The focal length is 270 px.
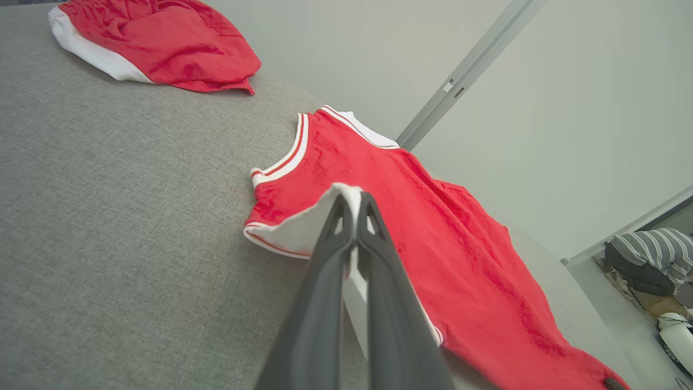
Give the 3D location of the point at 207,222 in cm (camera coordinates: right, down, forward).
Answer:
(-9.8, 2.5, 18.4)

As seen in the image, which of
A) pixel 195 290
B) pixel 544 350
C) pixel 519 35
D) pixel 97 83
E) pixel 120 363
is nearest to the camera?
pixel 120 363

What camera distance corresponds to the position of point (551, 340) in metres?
0.28

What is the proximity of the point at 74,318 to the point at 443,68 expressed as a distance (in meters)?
0.81

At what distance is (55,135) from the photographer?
16.3cm

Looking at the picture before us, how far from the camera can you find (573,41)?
605 mm

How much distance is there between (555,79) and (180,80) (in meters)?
0.82

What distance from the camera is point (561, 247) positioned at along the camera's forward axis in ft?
3.43

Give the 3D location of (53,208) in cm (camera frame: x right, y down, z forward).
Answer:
(-16.5, 1.2, 14.0)

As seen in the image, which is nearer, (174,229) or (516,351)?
(174,229)

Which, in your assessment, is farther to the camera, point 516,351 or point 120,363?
point 516,351

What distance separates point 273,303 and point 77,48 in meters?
0.26

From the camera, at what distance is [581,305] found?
0.48m

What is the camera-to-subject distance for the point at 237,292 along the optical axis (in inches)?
6.60

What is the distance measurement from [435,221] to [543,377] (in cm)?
18.4

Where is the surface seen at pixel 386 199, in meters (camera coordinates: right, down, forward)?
(0.045, 0.014, 0.302)

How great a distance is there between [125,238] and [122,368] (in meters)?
0.07

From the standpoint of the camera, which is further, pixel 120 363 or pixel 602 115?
pixel 602 115

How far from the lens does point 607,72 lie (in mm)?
637

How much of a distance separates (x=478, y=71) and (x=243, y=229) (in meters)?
0.72

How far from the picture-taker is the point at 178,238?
0.550 ft

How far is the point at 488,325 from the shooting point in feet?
0.86

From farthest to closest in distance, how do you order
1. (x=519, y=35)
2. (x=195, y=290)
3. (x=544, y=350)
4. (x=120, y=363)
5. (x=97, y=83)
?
1. (x=519, y=35)
2. (x=544, y=350)
3. (x=97, y=83)
4. (x=195, y=290)
5. (x=120, y=363)
